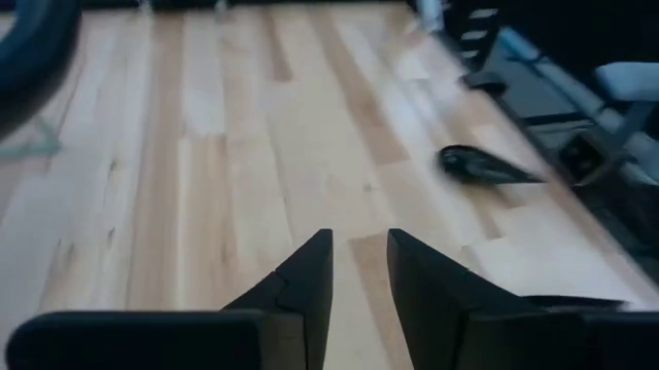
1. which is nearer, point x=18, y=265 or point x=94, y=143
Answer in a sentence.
For point x=18, y=265 versus point x=94, y=143, closer to the camera is point x=18, y=265.
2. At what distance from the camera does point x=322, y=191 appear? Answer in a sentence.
The estimated depth of point x=322, y=191 from the camera is 304 mm.
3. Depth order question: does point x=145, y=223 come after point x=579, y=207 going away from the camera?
No
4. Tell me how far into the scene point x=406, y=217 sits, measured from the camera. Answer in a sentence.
From the lens, point x=406, y=217 is about 293 mm away.
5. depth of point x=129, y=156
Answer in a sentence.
Point x=129, y=156 is at a depth of 311 mm.
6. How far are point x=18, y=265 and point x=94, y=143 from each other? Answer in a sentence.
The 3D distance between point x=18, y=265 and point x=94, y=143 comes to 128 mm.
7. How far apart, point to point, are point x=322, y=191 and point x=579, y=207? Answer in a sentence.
Point x=579, y=207 lies at a distance from point x=322, y=191 of about 246 mm.
